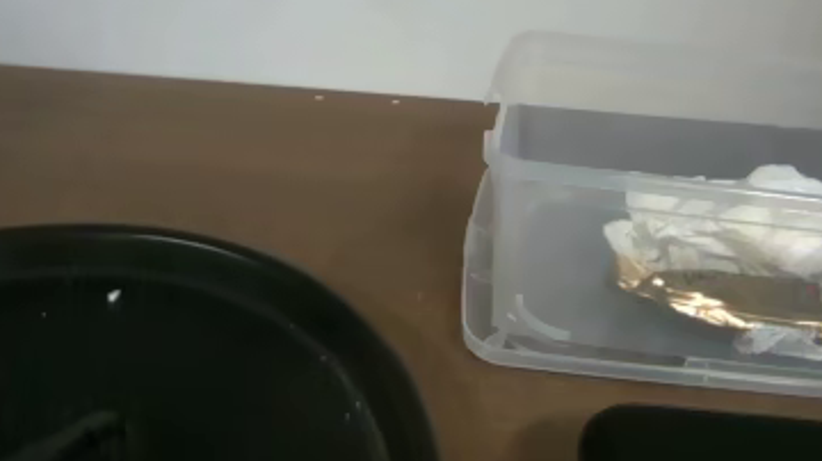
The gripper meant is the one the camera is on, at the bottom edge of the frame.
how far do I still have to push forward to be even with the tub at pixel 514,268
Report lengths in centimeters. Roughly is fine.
22
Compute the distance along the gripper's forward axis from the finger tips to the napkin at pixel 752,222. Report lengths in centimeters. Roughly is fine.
20
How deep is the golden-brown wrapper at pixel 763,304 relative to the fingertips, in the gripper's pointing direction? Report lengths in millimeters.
226
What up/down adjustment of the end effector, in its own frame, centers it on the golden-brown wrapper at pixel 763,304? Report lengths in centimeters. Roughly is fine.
down by 13
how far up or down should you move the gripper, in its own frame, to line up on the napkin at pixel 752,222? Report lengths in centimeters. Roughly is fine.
down by 7
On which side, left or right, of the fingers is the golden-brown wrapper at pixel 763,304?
right
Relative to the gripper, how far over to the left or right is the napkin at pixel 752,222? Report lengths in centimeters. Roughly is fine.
right by 11
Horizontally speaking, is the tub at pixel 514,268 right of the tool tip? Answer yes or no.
Yes.
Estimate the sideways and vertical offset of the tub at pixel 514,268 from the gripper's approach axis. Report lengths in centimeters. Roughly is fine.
right by 1, then down by 11
